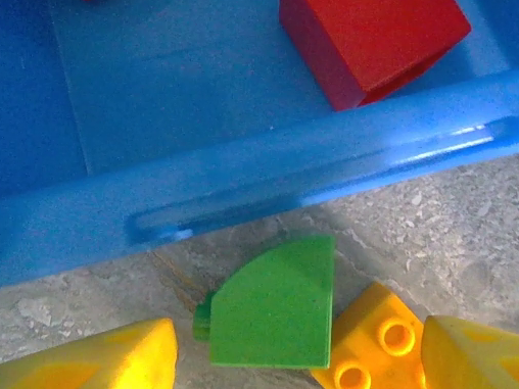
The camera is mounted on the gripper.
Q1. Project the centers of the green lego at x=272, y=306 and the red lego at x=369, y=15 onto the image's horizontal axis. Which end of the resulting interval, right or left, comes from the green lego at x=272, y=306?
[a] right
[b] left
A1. [b]

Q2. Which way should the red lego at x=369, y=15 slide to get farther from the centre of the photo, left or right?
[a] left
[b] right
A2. [b]

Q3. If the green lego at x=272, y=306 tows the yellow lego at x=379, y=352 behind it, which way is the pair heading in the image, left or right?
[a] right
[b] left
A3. [b]

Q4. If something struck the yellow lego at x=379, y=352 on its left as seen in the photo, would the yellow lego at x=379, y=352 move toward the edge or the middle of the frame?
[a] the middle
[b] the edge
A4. [b]

